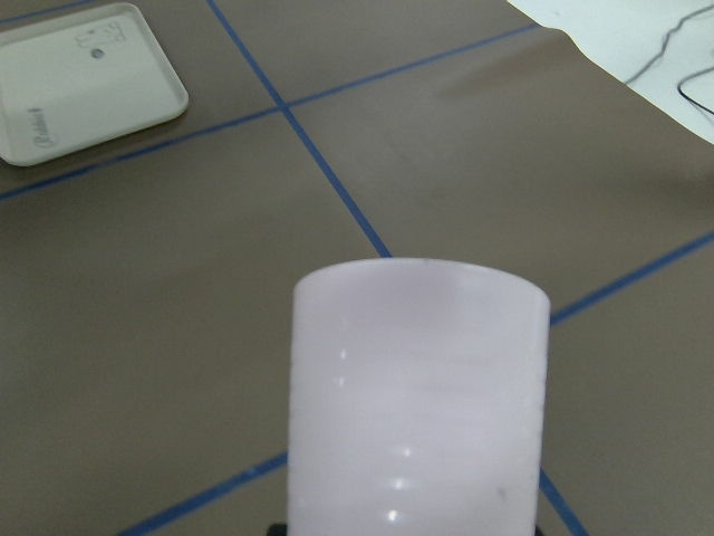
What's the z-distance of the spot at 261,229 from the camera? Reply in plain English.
Around 52.1 centimetres.
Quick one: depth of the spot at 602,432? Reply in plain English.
Depth: 39.5 centimetres.
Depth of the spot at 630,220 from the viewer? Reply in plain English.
Approximately 51.9 centimetres.
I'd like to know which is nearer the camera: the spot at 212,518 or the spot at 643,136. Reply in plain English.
The closer one is the spot at 212,518.
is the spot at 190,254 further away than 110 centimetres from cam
No.
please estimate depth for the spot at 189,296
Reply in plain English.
Around 47.5 centimetres.
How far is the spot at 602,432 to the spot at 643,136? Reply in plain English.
Roughly 36.9 centimetres in a straight line.
